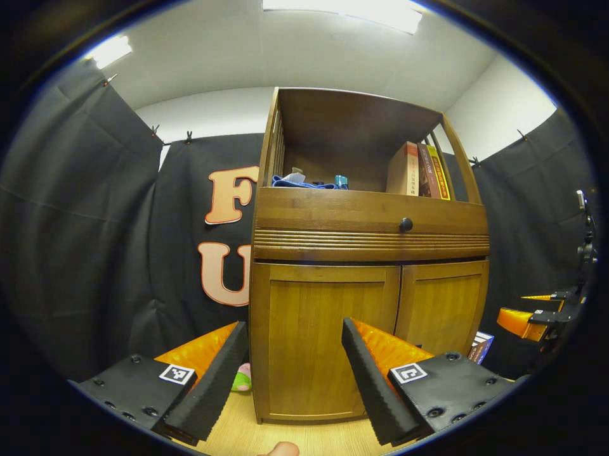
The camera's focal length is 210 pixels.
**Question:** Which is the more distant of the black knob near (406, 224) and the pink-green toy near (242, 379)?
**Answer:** That's the pink-green toy.

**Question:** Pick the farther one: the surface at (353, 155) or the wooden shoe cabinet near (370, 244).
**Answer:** I'd go with the surface at (353, 155).

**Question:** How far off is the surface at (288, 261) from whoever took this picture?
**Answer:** The surface at (288, 261) sits about 34.1 centimetres away.

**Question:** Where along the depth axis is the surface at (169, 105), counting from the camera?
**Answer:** Roughly 148.5 centimetres from the viewpoint.

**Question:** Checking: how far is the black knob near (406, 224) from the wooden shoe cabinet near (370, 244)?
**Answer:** ~8.0 centimetres

